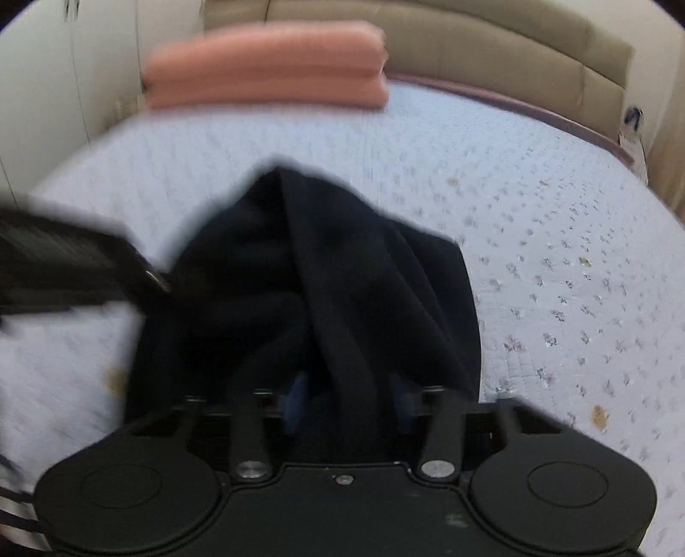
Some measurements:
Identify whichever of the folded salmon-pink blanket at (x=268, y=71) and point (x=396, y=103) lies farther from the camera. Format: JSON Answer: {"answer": "point (x=396, y=103)"}
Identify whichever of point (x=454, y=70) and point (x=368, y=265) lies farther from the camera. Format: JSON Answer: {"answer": "point (x=454, y=70)"}
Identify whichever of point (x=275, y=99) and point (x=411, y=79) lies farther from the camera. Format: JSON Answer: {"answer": "point (x=411, y=79)"}
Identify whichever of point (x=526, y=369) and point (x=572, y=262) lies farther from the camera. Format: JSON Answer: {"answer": "point (x=572, y=262)"}
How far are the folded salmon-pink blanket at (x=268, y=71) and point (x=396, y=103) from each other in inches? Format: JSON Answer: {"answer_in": 13.6}
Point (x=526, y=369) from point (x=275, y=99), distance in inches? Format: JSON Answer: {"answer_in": 27.9}
